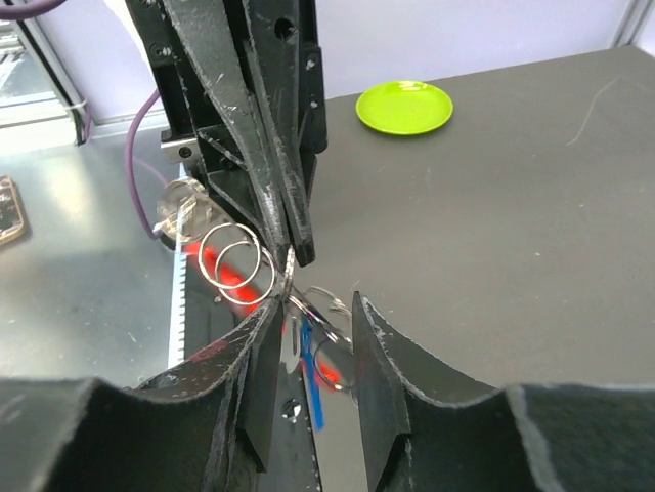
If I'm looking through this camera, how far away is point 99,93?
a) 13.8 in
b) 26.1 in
b
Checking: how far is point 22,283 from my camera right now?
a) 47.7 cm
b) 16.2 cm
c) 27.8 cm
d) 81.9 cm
a
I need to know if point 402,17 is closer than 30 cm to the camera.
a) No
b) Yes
a
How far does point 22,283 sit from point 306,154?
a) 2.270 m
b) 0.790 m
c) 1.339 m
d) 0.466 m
d
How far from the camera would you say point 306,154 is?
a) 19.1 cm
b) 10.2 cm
a
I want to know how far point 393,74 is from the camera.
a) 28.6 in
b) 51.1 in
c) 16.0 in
a
